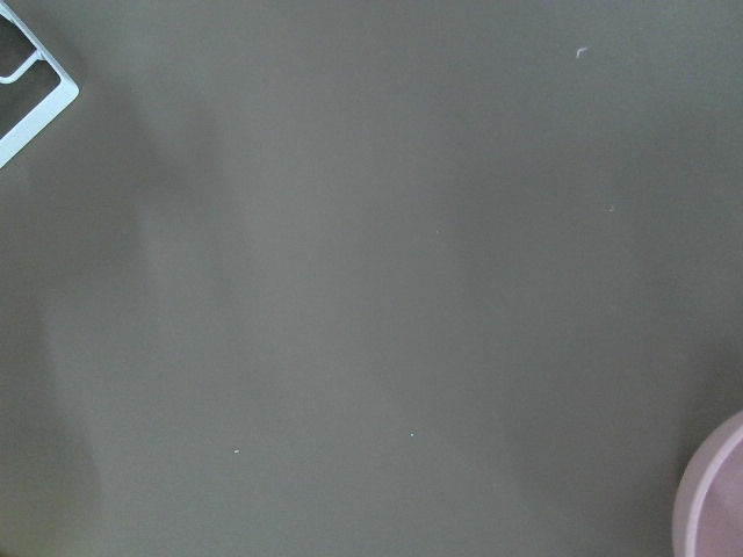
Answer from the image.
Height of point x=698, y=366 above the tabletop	0.000 m
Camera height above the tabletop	0.273 m
